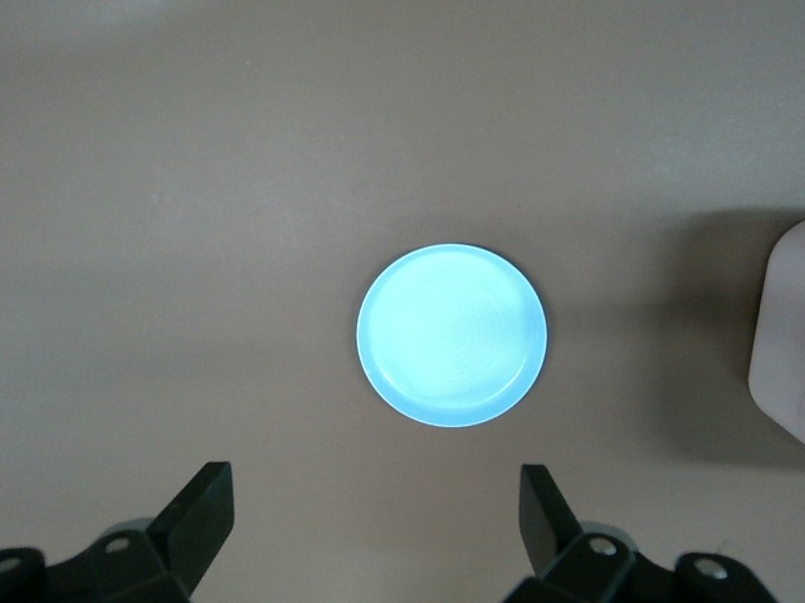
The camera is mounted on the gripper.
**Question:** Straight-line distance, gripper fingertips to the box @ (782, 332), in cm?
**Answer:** About 40.9 cm.

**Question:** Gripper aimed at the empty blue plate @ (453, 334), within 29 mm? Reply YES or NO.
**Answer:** NO.

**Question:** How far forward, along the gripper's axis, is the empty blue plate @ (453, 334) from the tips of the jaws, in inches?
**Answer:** About 12.9 in.

